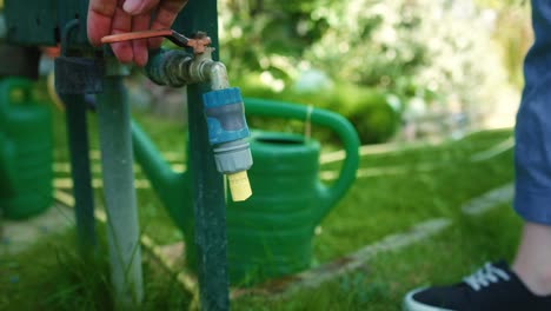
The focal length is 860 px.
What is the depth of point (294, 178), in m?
1.60
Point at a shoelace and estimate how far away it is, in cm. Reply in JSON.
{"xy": [485, 277], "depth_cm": 142.3}
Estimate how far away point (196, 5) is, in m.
1.12
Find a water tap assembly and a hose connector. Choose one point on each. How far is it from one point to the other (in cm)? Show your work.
Water tap assembly: pixel (213, 100), depth ≈ 103.5 cm
Hose connector: pixel (230, 138), depth ≈ 102.4 cm
Gap across the image ≈ 5.0 cm
Depth gap = 103.5 − 102.4 = 1.1 cm
Straight-line distance = √(gap across the image² + depth gap²) = √(5.0² + 1.1²) = 5.1 cm
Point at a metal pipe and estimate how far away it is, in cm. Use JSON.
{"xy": [119, 192], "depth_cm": 133.9}
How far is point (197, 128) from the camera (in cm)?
117.0
